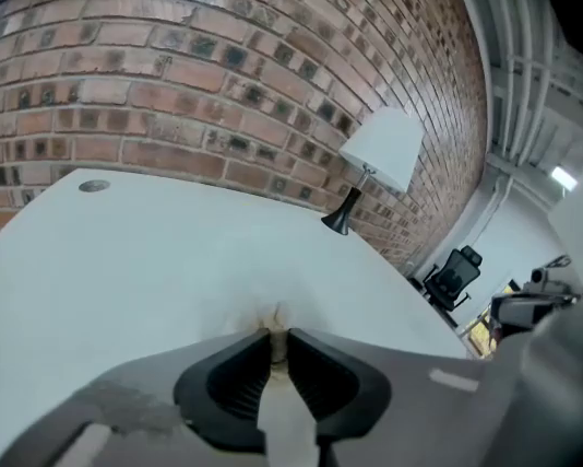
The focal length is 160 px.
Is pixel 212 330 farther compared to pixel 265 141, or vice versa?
pixel 265 141

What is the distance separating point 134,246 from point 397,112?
0.562 meters

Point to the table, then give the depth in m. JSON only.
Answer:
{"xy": [138, 255], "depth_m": 0.129}

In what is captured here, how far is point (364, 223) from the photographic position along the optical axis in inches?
31.07

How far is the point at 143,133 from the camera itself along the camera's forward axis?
232 millimetres

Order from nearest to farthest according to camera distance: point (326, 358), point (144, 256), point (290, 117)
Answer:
point (326, 358)
point (144, 256)
point (290, 117)

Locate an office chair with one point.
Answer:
(455, 275)

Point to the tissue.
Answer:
(270,316)

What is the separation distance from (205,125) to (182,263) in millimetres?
303

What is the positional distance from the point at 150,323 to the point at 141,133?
363 mm

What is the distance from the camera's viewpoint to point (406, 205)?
35.63 inches

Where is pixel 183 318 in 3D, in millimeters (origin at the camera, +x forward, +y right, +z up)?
(108, -87, -70)

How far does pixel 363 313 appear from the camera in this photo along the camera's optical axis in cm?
21.8

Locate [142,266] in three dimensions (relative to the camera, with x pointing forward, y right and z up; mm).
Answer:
(123, -146, -31)

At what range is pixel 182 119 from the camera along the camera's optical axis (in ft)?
0.853

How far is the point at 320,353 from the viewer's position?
0.237 feet

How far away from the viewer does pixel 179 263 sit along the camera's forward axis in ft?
0.495

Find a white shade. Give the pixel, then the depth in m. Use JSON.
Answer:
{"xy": [377, 158], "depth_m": 0.346}

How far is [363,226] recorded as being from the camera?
0.802 metres

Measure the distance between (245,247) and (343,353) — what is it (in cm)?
18.8

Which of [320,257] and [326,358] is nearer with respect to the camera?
[326,358]
